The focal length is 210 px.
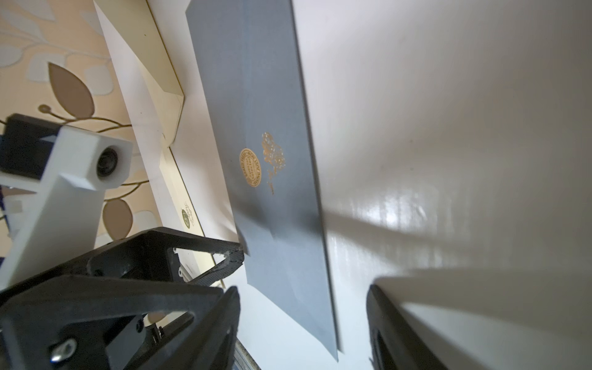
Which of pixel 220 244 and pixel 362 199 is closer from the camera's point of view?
pixel 362 199

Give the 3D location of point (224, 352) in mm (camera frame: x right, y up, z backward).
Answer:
(-31, -64, -83)

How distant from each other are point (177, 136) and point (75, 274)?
169 millimetres

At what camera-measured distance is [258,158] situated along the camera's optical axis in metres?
0.138

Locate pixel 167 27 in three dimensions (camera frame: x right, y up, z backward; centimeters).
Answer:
(-12.4, 13.3, -19.2)

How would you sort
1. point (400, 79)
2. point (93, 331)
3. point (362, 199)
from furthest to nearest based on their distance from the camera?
point (93, 331) > point (362, 199) > point (400, 79)

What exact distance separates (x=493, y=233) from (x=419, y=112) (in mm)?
39

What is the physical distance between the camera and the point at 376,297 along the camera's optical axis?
0.089 m

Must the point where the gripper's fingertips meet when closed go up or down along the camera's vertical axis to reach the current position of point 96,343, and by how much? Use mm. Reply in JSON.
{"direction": "down", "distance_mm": 32}

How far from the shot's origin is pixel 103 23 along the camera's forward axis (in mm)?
441

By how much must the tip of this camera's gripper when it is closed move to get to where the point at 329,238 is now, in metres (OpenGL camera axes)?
(0.015, 0.023, -0.014)

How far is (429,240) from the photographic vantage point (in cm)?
7.3

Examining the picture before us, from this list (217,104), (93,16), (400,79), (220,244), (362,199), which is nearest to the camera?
(400,79)

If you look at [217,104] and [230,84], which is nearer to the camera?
[230,84]

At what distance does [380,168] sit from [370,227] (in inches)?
0.99

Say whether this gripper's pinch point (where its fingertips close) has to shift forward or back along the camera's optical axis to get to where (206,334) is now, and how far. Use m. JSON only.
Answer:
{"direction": "back", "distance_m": 0.026}

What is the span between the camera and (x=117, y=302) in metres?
0.110

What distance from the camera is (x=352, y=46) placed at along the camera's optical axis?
74mm

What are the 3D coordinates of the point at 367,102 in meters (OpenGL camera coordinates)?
(0.024, 0.027, -0.076)

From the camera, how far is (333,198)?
0.100 metres

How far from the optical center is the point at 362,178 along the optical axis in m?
0.086

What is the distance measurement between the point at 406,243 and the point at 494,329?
0.110 feet

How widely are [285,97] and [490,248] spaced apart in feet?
0.317

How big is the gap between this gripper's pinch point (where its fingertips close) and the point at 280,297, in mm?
82

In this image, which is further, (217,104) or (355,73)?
(217,104)

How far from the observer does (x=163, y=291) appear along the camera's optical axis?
120mm

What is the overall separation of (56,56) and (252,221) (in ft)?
2.102
